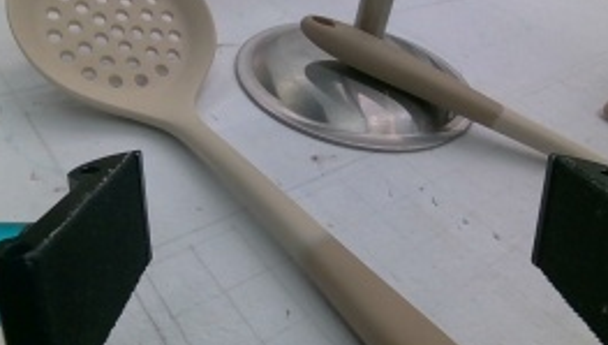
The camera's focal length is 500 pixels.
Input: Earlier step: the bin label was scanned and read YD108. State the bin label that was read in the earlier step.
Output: YD108
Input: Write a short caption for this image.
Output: Beige kitchen utensils and a metal base
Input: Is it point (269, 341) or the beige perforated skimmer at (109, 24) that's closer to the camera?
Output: point (269, 341)
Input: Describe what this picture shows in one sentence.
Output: A beige perforated skimmer lies on a marked white surface between two dark gripper jaws, near a second utensil handle resting on a round, shiny metal base.
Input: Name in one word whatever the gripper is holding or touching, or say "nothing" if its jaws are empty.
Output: Nothing
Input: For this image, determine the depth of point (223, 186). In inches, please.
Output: 8.7
